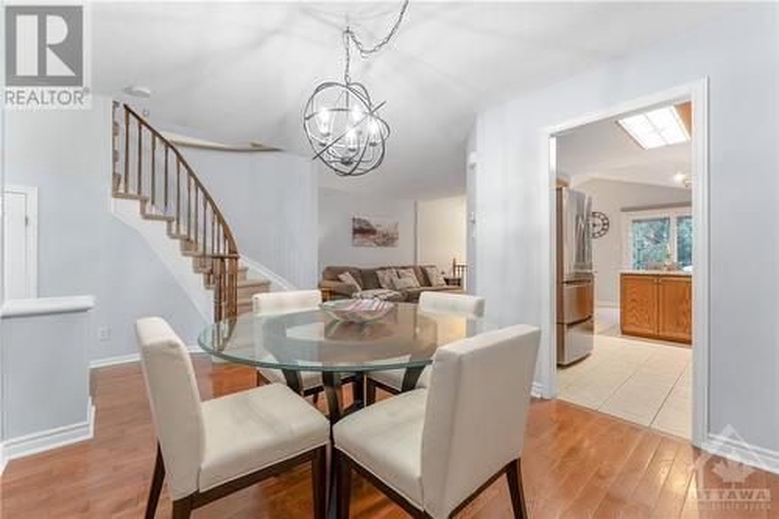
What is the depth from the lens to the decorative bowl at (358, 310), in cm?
181.7
